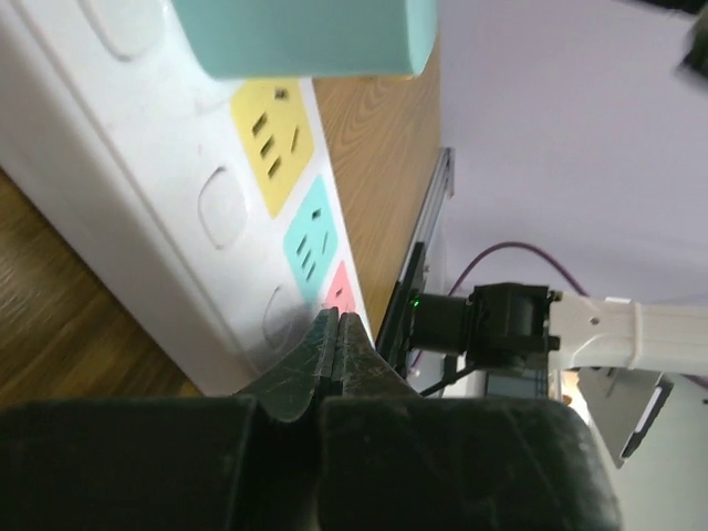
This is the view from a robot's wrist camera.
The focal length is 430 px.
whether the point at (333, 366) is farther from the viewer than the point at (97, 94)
Yes.
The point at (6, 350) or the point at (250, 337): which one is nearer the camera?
point at (6, 350)
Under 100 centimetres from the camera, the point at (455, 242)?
Yes.
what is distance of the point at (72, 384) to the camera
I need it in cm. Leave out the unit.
9.6
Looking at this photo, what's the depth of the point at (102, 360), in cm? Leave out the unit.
10.3
